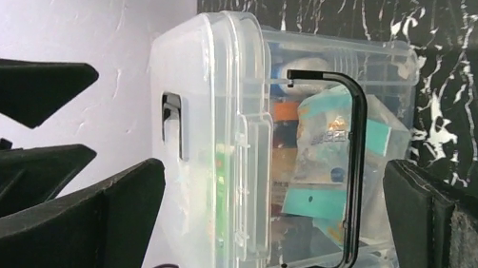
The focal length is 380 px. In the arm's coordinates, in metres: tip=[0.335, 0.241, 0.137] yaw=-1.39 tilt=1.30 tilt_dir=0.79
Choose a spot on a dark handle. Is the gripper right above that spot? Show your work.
Dark handle: at (351, 224)
Spot straight below the gripper: (474, 156)
Error right in the picture ≈ -0.024 m
Error up in the picture ≈ -0.034 m
Picture right, in the arm's axes = (cos(yaw), sin(yaw)) = (cos(-1.39), sin(-1.39)) = (0.180, -0.984)
Picture up, in the arm's axes = (-sin(yaw), cos(yaw)) = (0.984, 0.180)
Move = error right × picture right + error up × picture up = -0.024 × (0.180, -0.984) + (-0.034) × (0.984, 0.180) = (-0.038, 0.017) m
Target = tip + move = (0.335, 0.241) + (-0.038, 0.017) = (0.297, 0.258) m
Length of the move = √((-0.038)² + 0.017²) = 0.042 m
Lined up (within 0.02 m)? 0.042 ≥ 0.02, so no
